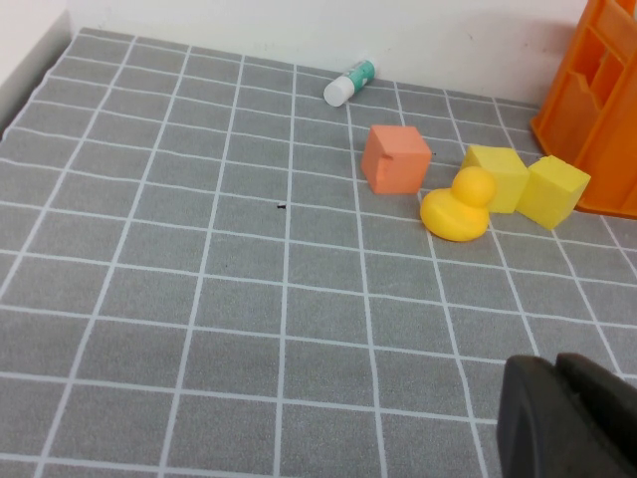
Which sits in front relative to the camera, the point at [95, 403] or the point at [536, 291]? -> the point at [95, 403]
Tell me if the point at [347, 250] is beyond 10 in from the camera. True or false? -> true
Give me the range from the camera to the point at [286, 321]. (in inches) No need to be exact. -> ~13 in
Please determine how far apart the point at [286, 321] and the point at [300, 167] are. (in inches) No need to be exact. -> ~6 in
